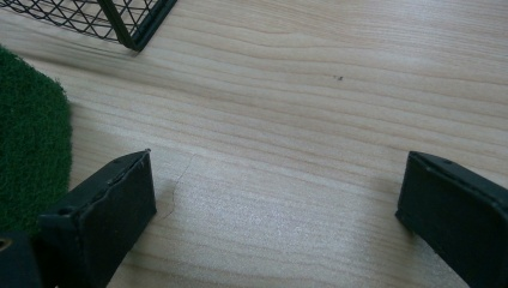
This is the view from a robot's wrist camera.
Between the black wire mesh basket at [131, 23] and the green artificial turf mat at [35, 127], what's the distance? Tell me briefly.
Straight line: 0.081 meters.

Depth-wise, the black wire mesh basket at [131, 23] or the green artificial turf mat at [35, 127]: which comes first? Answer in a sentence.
That would be the green artificial turf mat.

